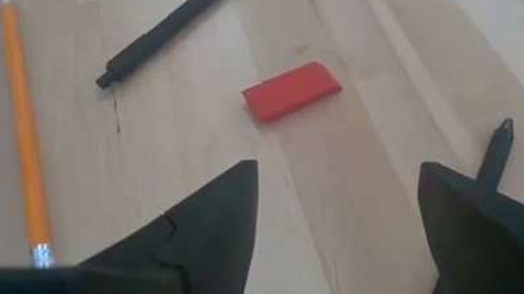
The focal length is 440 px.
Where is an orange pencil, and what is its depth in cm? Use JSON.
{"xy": [20, 129], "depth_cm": 20.0}
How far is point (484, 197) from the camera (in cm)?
8.5
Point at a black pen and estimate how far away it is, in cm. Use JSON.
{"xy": [178, 17], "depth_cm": 24.9}
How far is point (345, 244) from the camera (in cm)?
17.9
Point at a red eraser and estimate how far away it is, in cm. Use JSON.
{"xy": [293, 91], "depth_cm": 22.2}
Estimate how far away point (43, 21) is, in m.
0.25
